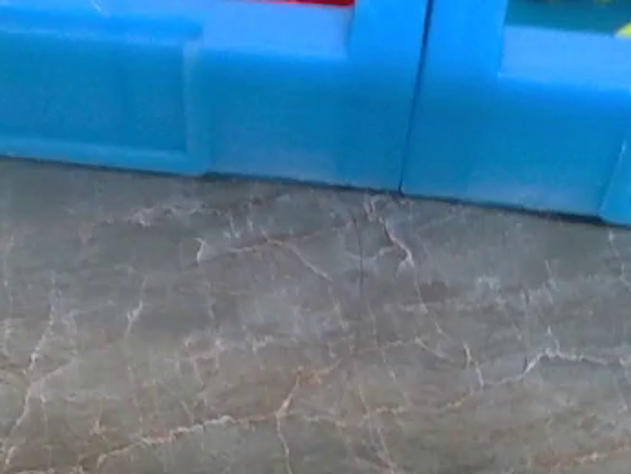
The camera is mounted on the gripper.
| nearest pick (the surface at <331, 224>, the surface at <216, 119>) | The surface at <216, 119>. |
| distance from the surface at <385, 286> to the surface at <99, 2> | 83 mm. |
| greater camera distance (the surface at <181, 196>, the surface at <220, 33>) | The surface at <181, 196>. |
